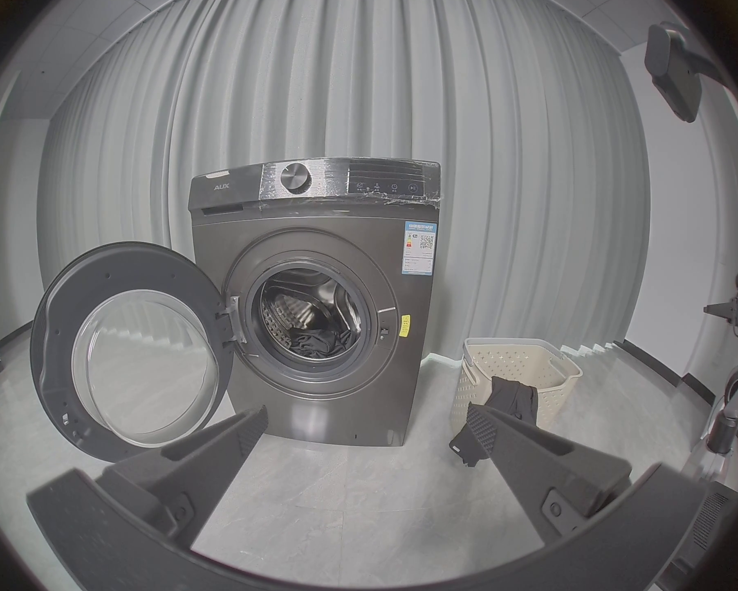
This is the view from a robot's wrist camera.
Q1. I'm trying to figure out how much farther back the drum at column 314, row 320 is than point column 355, row 496. Any idea? A rough figure will do.
A1. 357mm

Q2. Report the depth value at point column 503, row 304. A rough figure will do.
A2. 1081mm

Q3. Nearer to camera: point column 518, row 309, or point column 300, row 255?
A3. point column 300, row 255

